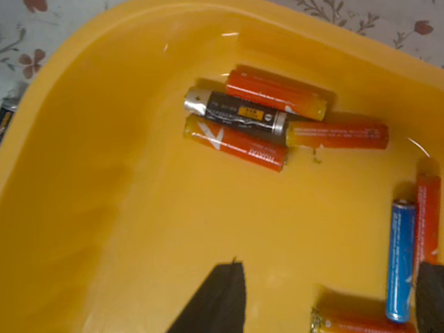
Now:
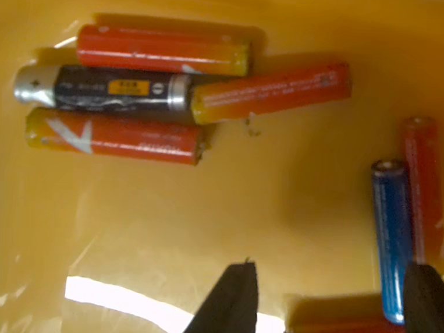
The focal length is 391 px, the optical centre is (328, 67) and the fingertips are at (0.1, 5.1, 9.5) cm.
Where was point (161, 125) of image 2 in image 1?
[262, 141]
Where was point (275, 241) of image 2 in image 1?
[318, 239]
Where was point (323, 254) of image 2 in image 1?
[349, 257]
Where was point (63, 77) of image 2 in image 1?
[213, 98]
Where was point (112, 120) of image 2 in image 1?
[234, 131]
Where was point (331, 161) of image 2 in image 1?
[366, 190]
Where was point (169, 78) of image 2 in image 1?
[275, 112]
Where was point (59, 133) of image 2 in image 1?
[204, 132]
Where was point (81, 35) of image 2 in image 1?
[230, 76]
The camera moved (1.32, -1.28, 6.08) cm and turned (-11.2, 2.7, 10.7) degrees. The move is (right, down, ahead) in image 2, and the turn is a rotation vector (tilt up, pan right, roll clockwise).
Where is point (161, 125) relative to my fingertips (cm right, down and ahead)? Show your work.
Match in image 1: (262, 141)
Lens distortion: small
With the camera's turn undone = (262, 141) rotated by (11.2, -2.7, -10.7) degrees = (252, 77)
Disparity in x = 252 − 161 = 91 px
Pixels from centre = 252 − 328 = -76 px
Depth = (focal length × move right − pixels from centre × move ahead) / disparity = (391 × 1.32 − (-76) × 6.08) / 91 = (516.12 − (-462.08)) / 91 = 978.2 / 91 = 10.7 cm
Right of the camera = (x − centre x) × depth / focal length = (161 − 328) × 10.7 / 391 = -4.6 cm
Down from the camera = (y − centre y) × depth / focal length = (125 − 67) × 10.7 / 391 = 1.6 cm
From the fingertips = (right, down, depth) − fingertips = (-4.6, 1.6, 10.7) − (0.1, 5.1, 9.5) = (-4.7, -3.5, 1.2) cm
If I closed now, would that point be between the fingertips? no
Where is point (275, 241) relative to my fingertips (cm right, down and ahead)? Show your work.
Match in image 1: (318, 239)
Lens distortion: small
With the camera's turn undone = (318, 239) rotated by (11.2, -2.7, -10.7) degrees = (324, 155)
Disparity in y = 155 − 241 = -86 px
Pixels from centre = 155 − 67 = 88 px
Depth = (focal length × move down − pixels from centre × move ahead) / disparity = (391 × (-1.28) − 88 × 6.08) / (-86) = (-500.48 − 535.04) / (-86) = -1035.52 / (-86) = 12.0 cm
Right of the camera ≈ -1.6 cm
Down from the camera ≈ 5.0 cm
From the fingertips = (right, down, depth) − fingertips = (-1.6, 5.0, 12.0) − (0.1, 5.1, 9.5) = (-1.7, -0.1, 2.5) cm
If I closed now, would that point be between the fingertips? no
